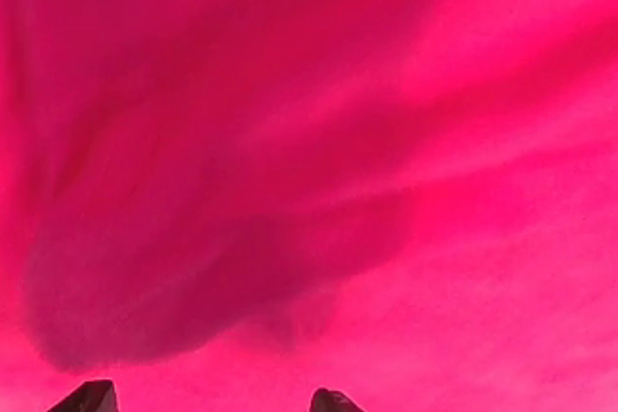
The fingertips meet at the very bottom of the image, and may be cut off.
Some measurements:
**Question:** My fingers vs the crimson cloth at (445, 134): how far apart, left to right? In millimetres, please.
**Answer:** Something like 39 mm right.

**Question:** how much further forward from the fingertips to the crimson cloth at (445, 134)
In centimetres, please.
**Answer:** 2.2 cm along the approach axis.

